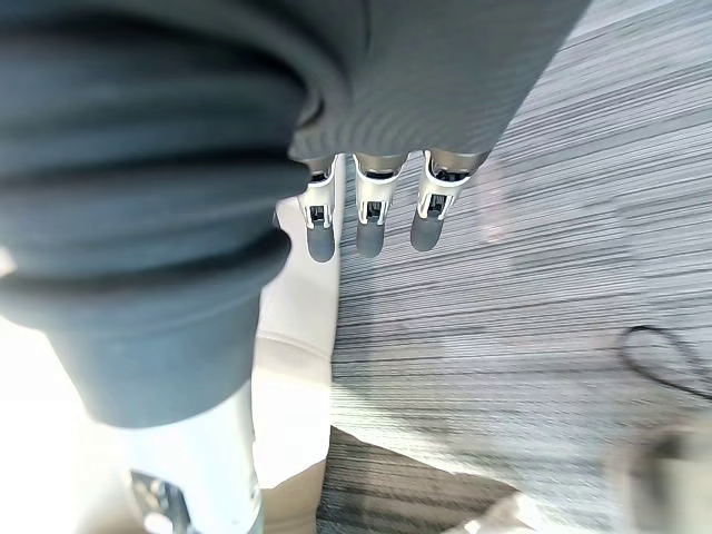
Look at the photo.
point 186,284 or point 319,239 in front	point 186,284
estimated depth of point 367,241 (cm)	17.6
point 546,111 minus point 472,50 depth (cm)	43.7
sensor-to-point 373,226 distance (cm)	16.5
point 323,188 observed depth (cm)	13.5
